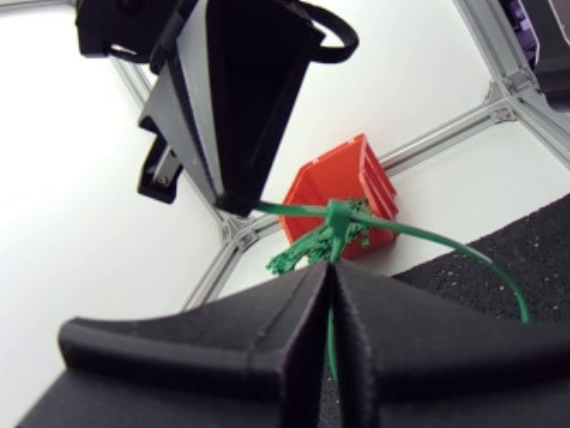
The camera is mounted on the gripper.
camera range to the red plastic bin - 72cm.
